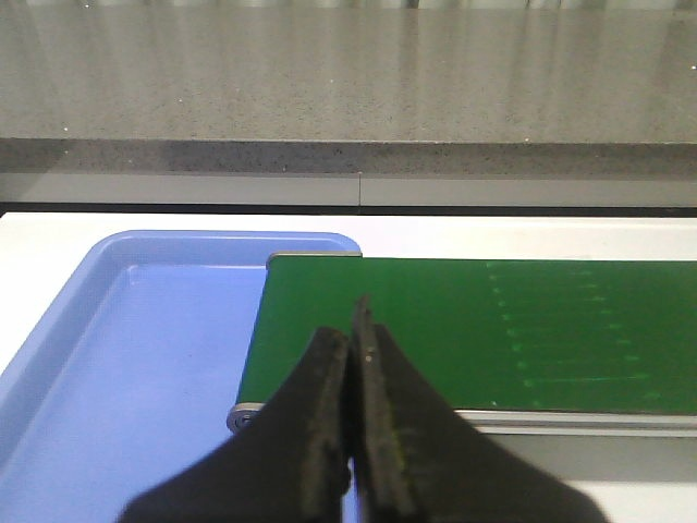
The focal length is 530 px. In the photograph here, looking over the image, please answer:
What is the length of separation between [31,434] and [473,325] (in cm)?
32.1

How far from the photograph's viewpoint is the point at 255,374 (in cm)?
34.2

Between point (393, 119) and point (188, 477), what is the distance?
22.98 inches

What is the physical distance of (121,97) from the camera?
0.671 m

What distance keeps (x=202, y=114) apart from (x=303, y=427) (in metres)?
0.599

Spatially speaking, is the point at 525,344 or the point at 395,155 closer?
the point at 525,344

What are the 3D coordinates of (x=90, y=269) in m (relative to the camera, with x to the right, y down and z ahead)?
(-0.236, 0.030, 0.491)

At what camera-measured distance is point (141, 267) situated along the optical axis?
0.536 metres

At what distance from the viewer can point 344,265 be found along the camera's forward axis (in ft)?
1.427

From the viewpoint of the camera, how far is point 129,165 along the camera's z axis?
592mm

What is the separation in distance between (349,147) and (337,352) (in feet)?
1.597

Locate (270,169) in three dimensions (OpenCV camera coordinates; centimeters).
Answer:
(-8.8, -7.5, 59.3)

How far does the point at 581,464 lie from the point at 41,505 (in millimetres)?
346

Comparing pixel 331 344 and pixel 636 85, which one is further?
pixel 636 85

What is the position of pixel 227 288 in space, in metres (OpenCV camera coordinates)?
(-0.117, 0.049, 0.510)

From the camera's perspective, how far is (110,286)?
51.0cm

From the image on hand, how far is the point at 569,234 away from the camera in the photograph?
58.2 centimetres

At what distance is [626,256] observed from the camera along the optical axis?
21.52 inches

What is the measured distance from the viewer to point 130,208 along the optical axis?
62.7 cm

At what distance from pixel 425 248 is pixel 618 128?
0.822ft

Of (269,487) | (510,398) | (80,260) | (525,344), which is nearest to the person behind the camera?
(269,487)

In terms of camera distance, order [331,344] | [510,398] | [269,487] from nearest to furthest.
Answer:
1. [269,487]
2. [331,344]
3. [510,398]

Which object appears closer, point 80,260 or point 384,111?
point 80,260
